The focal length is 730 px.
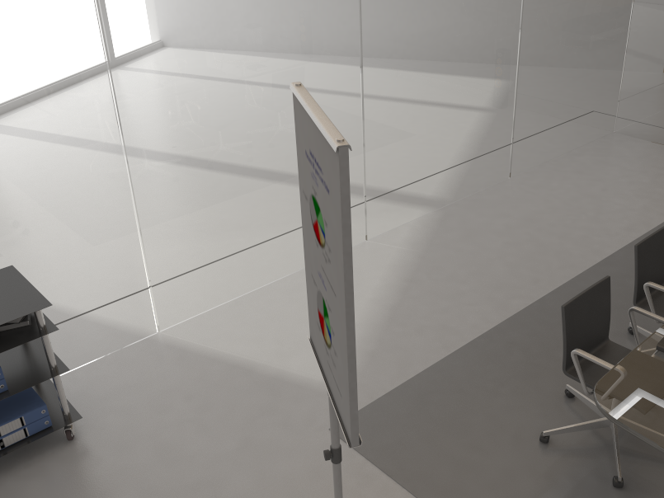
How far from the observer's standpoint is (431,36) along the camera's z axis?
5666 mm

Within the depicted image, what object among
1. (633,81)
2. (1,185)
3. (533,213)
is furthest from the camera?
(633,81)

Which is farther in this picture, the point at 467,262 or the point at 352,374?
the point at 467,262

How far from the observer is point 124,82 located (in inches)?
165

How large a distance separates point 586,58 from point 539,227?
87.1 inches

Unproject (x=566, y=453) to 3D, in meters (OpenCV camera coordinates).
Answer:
(1.22, 1.06, 3.76)

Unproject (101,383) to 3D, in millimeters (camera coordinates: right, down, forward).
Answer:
(-1394, 815, 4484)

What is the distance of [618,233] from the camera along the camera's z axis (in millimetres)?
5894

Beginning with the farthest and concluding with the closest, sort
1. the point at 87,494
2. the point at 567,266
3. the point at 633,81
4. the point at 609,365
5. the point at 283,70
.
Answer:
the point at 633,81, the point at 567,266, the point at 283,70, the point at 87,494, the point at 609,365

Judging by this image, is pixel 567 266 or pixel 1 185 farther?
pixel 567 266

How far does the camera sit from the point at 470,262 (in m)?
5.59

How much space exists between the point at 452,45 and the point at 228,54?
211 cm

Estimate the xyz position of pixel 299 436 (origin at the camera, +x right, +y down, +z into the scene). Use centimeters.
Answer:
(-17, 102, 398)

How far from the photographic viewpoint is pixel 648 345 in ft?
11.0

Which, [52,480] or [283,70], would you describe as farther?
[283,70]

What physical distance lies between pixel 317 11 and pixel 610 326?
2.85m

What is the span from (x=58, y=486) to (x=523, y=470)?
2.35 metres

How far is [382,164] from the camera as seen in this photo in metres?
5.79

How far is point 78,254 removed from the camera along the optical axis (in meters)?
4.38

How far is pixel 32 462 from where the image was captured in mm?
3924

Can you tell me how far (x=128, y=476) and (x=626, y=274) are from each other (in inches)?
145

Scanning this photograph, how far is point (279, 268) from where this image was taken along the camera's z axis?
215 inches

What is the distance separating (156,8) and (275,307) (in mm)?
2103
